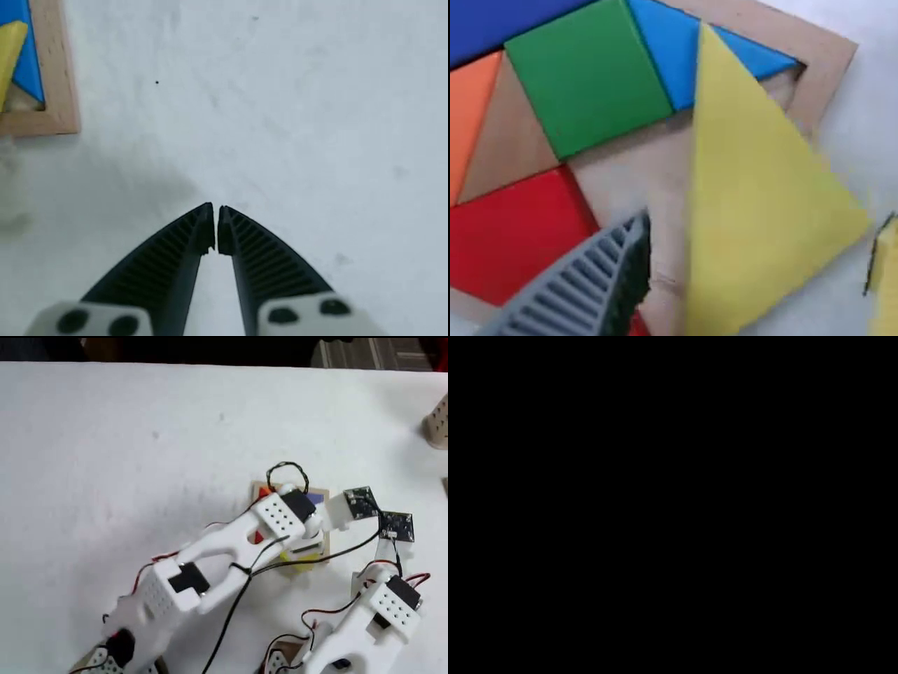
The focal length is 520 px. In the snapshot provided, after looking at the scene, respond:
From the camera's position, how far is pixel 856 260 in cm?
14.6

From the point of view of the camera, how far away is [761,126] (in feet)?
0.409

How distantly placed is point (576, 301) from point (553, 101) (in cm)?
5.4

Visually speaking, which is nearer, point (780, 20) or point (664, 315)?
point (780, 20)

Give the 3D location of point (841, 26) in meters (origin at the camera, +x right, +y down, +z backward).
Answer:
(0.040, -0.034, -0.123)

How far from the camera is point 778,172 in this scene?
12.8 cm

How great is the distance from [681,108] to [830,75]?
0.037 metres

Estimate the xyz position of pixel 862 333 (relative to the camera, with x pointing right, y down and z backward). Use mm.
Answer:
(53, 47, -152)

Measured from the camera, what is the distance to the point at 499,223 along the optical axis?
148 mm

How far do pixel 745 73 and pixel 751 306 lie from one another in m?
0.062

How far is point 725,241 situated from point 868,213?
0.129ft

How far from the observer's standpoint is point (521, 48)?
0.128 m

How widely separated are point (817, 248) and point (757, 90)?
44 mm

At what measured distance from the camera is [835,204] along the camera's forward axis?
130mm

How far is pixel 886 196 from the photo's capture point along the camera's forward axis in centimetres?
13.9

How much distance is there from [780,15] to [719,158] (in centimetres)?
3.7

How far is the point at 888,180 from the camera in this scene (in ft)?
0.449

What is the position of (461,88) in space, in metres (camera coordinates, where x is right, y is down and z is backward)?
(-0.056, -0.021, -0.136)

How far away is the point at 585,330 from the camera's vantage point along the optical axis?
9.3 cm
